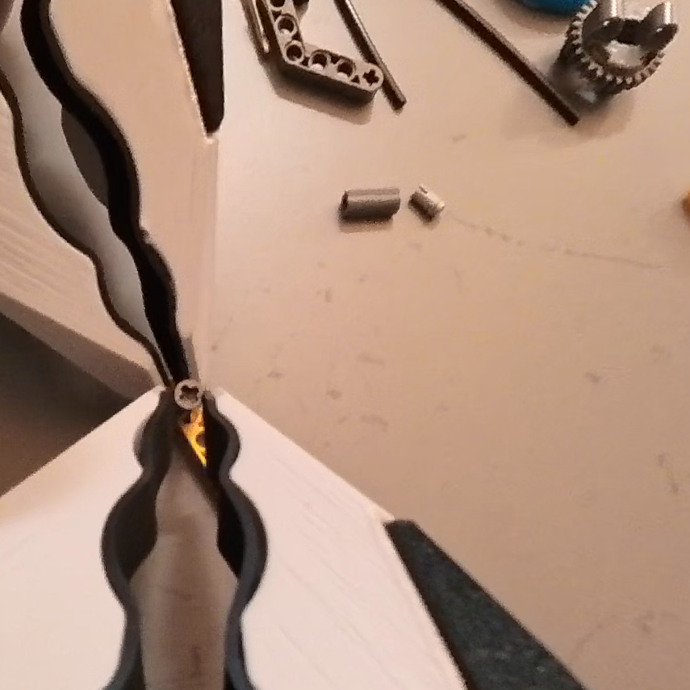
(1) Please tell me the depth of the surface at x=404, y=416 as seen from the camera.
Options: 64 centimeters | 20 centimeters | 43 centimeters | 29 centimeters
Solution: 20 centimeters
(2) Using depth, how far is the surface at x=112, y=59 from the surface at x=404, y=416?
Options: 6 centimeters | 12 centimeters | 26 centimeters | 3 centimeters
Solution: 12 centimeters
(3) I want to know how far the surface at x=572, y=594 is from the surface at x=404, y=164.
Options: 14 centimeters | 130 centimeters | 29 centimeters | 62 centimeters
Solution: 14 centimeters
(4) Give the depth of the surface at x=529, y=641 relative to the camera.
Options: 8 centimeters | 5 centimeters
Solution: 8 centimeters
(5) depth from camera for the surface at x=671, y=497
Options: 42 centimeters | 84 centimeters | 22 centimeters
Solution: 22 centimeters
